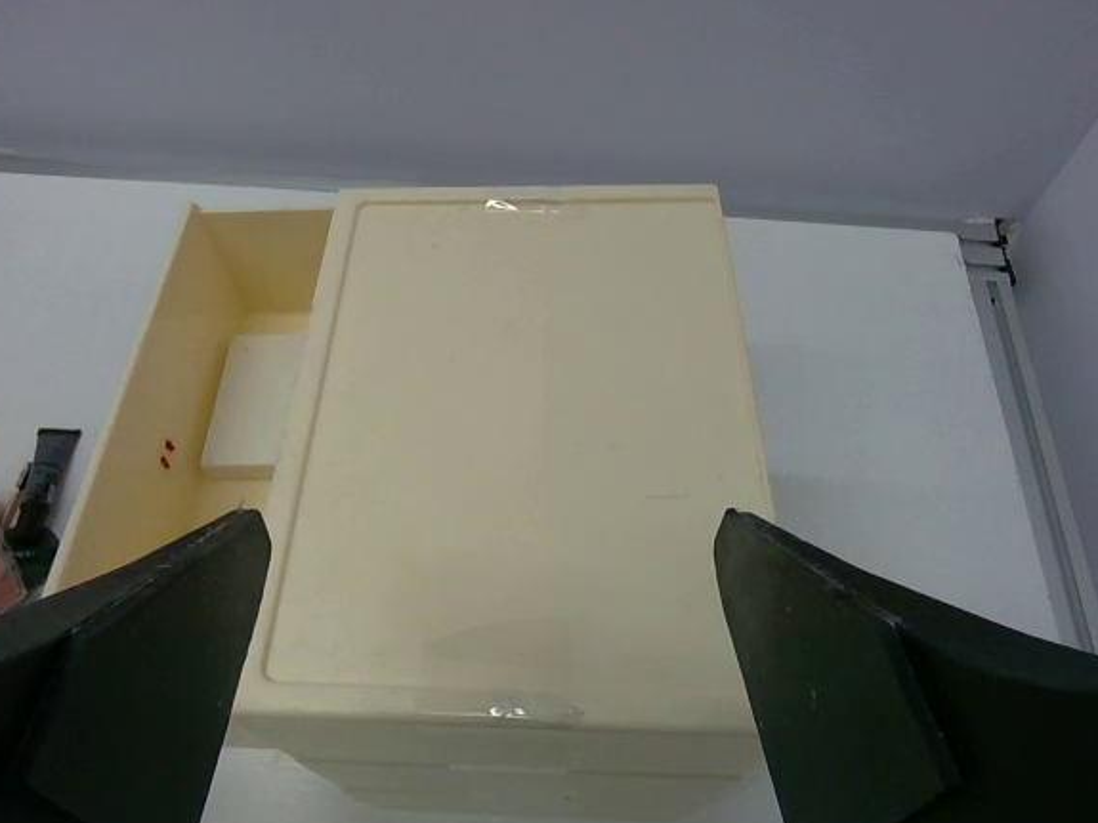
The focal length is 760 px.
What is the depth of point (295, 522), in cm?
25.0
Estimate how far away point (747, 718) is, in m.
0.208
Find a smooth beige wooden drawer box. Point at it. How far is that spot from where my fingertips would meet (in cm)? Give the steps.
Where the fingertips would meet: pixel (486, 526), depth ≈ 14.9 cm
Smooth beige wooden drawer box: pixel (520, 447), depth ≈ 26.0 cm
Forward = object depth - fingertip depth = 26.0 - 14.9 = 11.1 cm
Right of the fingertips ≈ 1.2 cm
Down from the fingertips ≈ -1.2 cm
Straight-line distance = √(forward² + right² + down²) = √(11.1² + 1.2² + (-1.2)²) = 11.2 cm
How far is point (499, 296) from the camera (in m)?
0.298
